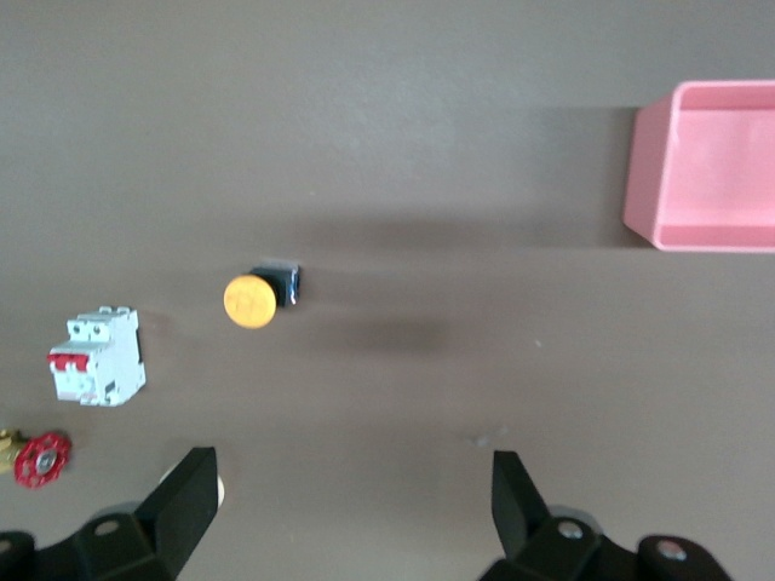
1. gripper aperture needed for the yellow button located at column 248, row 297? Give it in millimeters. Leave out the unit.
38
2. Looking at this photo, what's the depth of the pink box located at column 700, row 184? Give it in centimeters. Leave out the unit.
37.7
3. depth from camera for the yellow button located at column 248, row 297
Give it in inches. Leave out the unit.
13.3
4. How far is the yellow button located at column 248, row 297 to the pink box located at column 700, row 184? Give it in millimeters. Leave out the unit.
368
